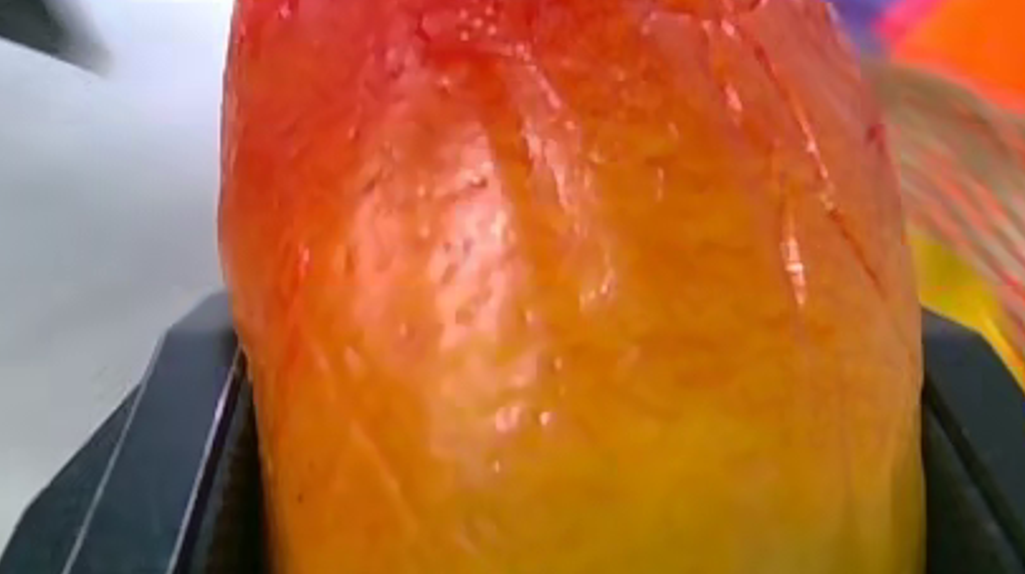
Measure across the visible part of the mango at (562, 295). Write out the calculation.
Real size ≈ 4.5 cm
Edges: (240, 339), (908, 249)
Size in pixels = √((908 - 240)² + (339 - 249)²) = 674 px
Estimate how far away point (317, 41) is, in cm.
6.8
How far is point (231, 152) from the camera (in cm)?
7.3
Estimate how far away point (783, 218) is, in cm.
6.0
